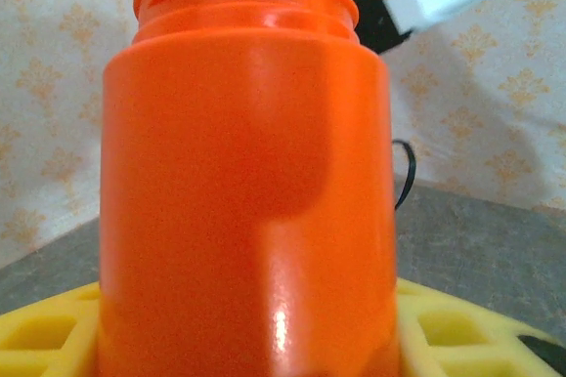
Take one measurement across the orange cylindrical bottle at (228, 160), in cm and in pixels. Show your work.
Real size ≈ 4.6 cm
Edges: (103, 160), (391, 160)
Size in the image = 391 − 103 = 288 px
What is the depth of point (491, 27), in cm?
54.7
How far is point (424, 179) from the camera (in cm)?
67.9
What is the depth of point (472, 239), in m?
0.48
